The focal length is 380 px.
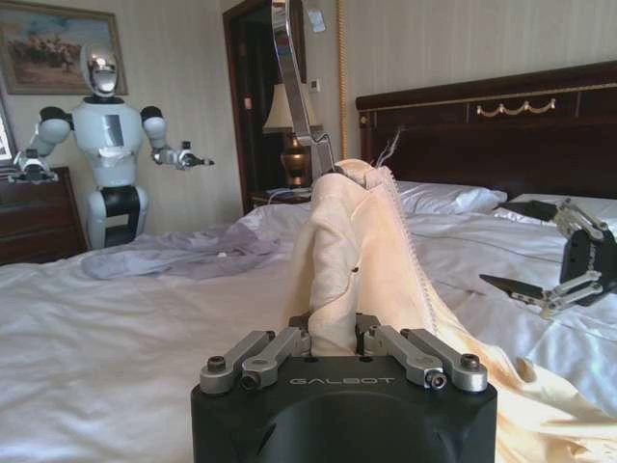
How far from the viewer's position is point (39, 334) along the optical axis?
845 millimetres

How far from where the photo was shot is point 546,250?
100.0cm

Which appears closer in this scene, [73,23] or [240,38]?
[73,23]

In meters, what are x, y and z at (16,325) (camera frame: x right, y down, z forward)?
(-0.697, 0.212, 0.893)

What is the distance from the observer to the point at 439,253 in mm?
1074

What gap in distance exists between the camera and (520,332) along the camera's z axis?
739 mm

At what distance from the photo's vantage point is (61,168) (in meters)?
2.572

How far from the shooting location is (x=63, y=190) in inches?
102.90

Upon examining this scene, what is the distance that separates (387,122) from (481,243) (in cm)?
142.9

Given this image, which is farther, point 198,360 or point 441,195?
point 441,195

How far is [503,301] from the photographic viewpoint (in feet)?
2.782

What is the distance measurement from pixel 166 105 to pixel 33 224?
58.78 inches

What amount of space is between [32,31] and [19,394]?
10.102 ft

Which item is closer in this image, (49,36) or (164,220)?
(49,36)

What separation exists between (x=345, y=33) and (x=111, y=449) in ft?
8.479

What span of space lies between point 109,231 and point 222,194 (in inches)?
73.05

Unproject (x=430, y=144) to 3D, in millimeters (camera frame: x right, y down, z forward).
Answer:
(670, -516, 2121)

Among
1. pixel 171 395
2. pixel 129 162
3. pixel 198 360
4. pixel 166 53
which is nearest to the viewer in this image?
pixel 171 395

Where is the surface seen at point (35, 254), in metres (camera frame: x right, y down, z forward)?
(-1.872, 0.121, 2.557)

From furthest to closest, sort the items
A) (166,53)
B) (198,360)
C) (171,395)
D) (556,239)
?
(166,53), (556,239), (198,360), (171,395)

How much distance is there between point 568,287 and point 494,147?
65.91 inches

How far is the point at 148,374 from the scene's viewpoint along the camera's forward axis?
25.81 inches

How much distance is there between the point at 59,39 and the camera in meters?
2.792
